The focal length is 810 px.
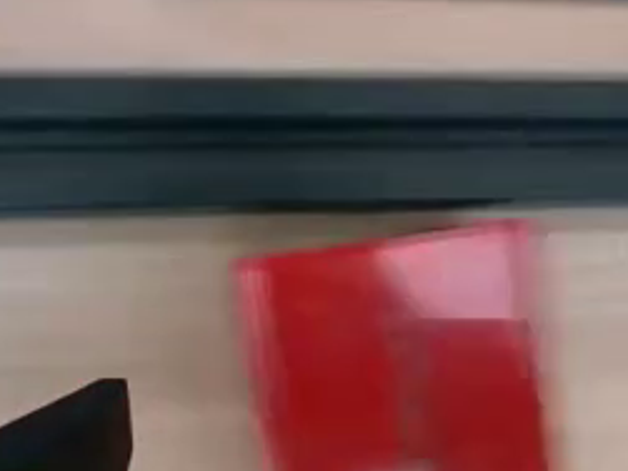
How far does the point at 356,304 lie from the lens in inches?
4.69

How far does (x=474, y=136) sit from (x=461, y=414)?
48mm

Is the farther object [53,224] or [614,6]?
[614,6]

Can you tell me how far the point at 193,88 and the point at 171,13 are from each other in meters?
0.017

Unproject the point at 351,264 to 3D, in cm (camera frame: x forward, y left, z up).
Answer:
(11.9, -0.6, -0.4)

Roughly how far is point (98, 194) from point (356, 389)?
50 millimetres

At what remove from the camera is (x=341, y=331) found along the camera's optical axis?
0.119 metres

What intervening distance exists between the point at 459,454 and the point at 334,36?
0.245 ft

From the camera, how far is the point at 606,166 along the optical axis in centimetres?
14.1

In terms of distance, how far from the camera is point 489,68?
0.148m

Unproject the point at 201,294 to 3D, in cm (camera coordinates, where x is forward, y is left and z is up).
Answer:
(13.8, 1.9, -1.0)

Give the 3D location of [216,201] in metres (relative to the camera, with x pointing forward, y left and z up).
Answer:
(0.131, 0.015, 0.005)

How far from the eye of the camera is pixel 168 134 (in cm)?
13.2

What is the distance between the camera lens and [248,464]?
139mm

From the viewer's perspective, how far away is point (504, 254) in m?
0.122

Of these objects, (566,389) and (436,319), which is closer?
(436,319)

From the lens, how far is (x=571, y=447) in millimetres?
149

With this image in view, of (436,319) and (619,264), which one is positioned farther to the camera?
(619,264)

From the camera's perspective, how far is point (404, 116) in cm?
13.7

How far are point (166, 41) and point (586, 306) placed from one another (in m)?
0.090

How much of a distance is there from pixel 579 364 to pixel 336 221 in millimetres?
53
